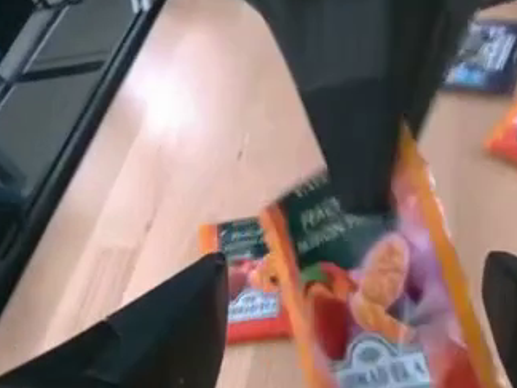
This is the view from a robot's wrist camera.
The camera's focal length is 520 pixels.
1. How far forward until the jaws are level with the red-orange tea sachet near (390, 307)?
around 18 millimeters
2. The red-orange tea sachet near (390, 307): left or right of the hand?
right
